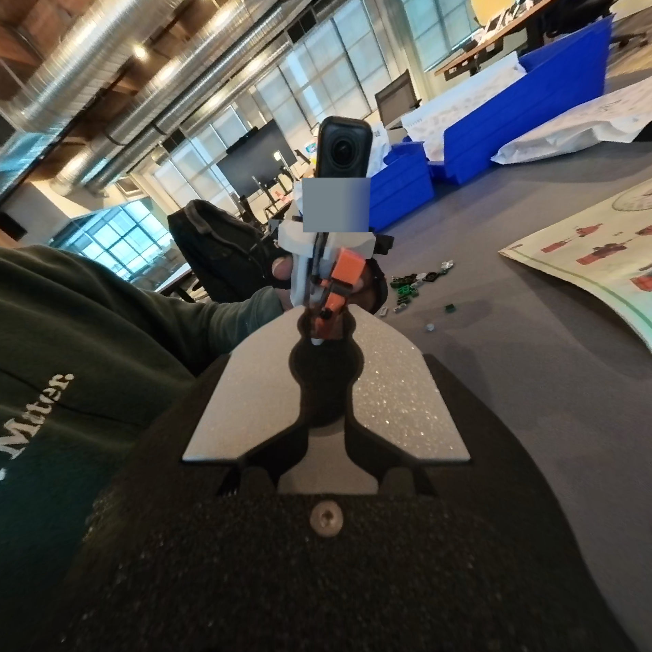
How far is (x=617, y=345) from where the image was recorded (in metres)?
0.182

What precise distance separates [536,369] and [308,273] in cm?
17.9

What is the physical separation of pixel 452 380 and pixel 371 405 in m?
0.028

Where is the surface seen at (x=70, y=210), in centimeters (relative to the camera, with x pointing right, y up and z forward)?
(-399.7, 181.0, 431.1)

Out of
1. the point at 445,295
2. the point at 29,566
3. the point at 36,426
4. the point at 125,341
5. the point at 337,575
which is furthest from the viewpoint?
the point at 445,295

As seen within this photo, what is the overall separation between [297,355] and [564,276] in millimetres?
242

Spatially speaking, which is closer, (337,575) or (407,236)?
(337,575)

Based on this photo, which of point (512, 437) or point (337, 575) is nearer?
point (337, 575)

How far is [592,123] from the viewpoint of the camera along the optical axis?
1.081 ft

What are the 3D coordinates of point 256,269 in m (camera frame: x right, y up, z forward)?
(-0.334, 0.272, 1.323)

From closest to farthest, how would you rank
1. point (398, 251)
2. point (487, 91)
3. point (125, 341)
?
point (125, 341)
point (398, 251)
point (487, 91)

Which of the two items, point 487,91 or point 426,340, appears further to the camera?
point 487,91

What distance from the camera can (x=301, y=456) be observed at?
0.076 m

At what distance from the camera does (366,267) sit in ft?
0.627

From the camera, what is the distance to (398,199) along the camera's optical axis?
0.546 m

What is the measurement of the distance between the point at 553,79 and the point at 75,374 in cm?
75.2

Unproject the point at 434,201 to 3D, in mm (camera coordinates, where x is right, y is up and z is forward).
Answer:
(213, 244, 540)

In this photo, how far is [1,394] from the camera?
17.3 cm

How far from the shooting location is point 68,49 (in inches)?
101.22

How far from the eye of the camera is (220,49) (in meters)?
4.011

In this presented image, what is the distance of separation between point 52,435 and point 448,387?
0.779 ft

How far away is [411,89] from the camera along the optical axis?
3.013 metres

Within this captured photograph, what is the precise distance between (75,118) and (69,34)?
155.7 cm
